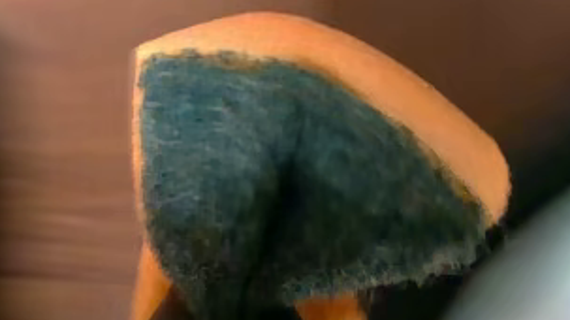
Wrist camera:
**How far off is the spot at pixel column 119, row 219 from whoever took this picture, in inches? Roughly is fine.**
Roughly 7 inches.

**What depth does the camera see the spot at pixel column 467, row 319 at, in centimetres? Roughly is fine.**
It's about 15 centimetres away.

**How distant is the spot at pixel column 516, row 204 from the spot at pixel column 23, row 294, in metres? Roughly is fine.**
It's about 0.14 metres.

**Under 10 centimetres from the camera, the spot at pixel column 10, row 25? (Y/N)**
N

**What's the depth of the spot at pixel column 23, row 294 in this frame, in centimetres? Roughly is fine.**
The depth is 18 centimetres.

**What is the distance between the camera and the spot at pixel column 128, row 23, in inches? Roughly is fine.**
Somewhere near 7 inches.

